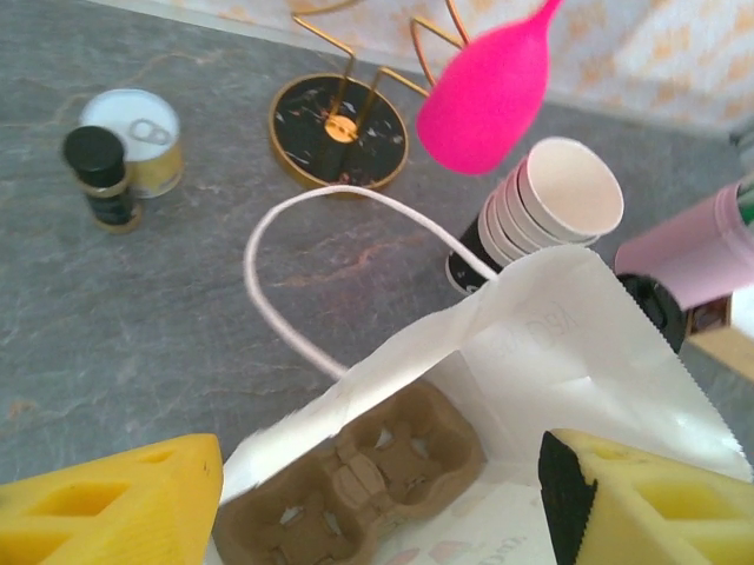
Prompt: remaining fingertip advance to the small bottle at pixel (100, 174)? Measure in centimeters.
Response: ~26.5 centimeters

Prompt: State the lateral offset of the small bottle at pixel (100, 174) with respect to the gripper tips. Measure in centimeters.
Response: 20.3 centimeters left

